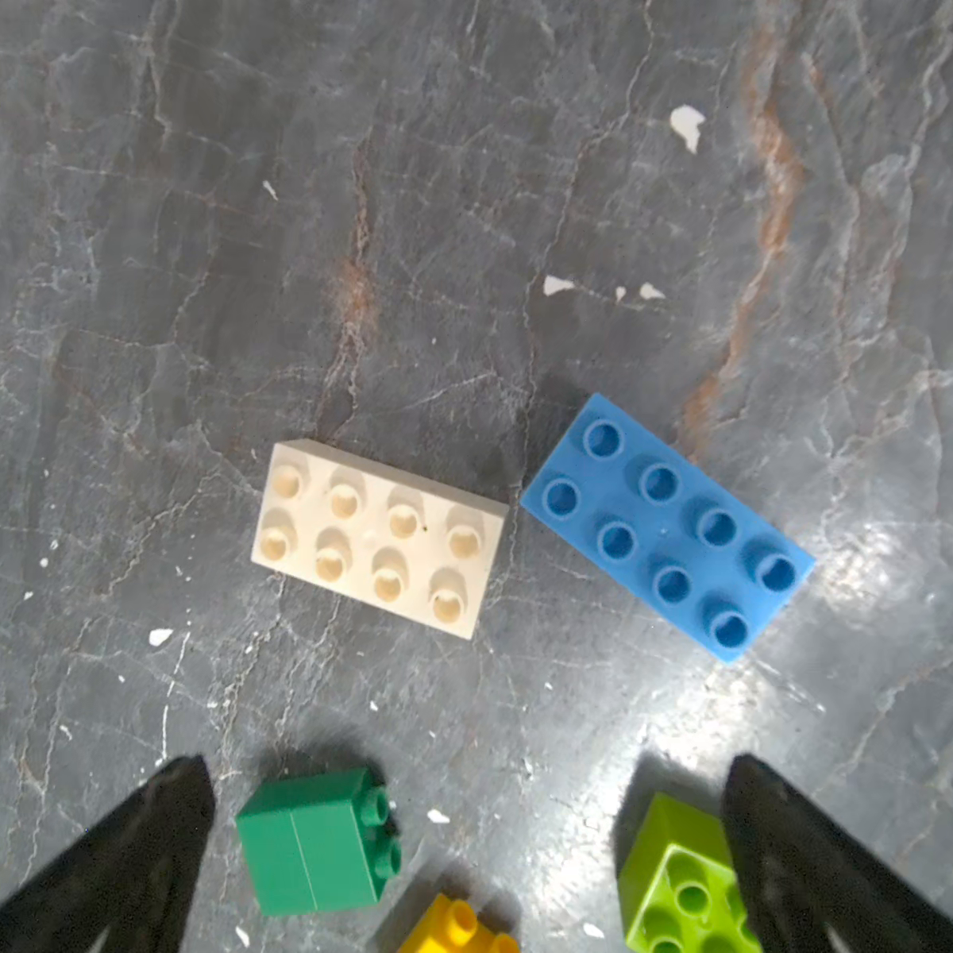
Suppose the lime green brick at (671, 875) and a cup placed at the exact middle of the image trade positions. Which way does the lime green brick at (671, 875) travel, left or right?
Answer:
left
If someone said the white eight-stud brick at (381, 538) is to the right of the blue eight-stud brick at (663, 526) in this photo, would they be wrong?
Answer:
yes
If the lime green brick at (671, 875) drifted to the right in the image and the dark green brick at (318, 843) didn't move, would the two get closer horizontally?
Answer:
no
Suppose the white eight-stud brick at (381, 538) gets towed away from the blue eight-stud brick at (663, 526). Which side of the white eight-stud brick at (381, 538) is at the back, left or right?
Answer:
right
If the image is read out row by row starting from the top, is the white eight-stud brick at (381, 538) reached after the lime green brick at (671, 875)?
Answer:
no
